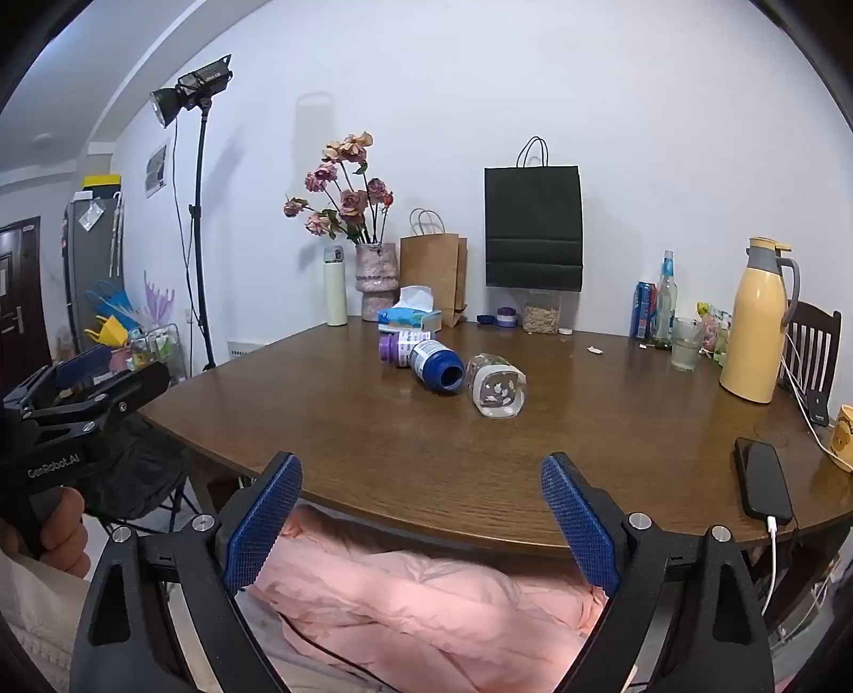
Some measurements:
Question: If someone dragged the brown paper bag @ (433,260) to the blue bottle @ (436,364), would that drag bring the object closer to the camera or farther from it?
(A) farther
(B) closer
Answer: B

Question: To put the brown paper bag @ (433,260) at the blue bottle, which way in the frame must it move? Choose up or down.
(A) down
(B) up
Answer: A

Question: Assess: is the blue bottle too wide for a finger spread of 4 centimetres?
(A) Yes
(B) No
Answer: A

